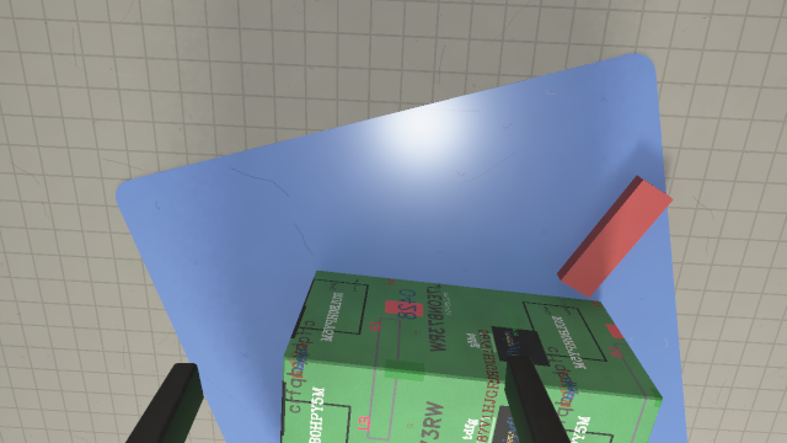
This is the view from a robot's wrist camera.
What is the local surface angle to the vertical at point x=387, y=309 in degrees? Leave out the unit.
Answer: 0
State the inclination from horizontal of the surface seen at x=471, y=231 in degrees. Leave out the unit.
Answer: 0
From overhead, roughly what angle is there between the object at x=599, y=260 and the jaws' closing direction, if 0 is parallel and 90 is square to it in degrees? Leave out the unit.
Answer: 58
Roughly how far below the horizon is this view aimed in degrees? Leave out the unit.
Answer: 69
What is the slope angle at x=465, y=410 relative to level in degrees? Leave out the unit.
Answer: 0
